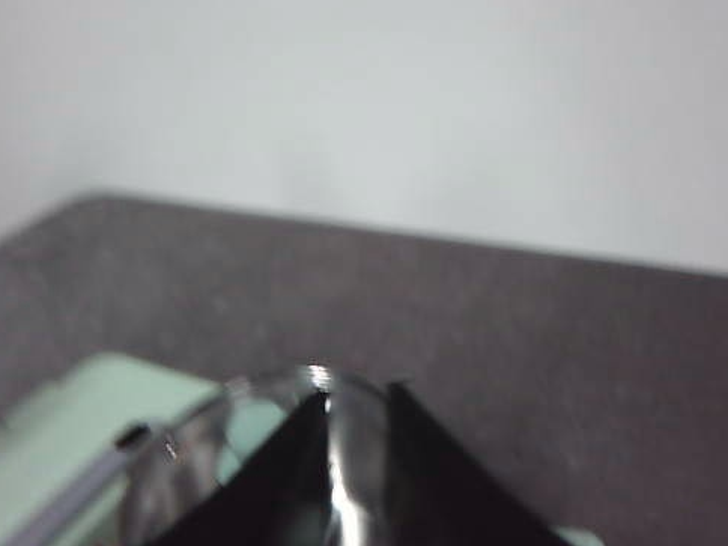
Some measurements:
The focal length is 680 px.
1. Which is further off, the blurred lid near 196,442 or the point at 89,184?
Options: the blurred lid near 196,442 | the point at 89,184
the point at 89,184
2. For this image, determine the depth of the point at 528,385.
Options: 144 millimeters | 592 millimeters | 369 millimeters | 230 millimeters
592 millimeters
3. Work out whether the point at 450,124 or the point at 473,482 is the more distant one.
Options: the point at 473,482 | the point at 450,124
the point at 450,124
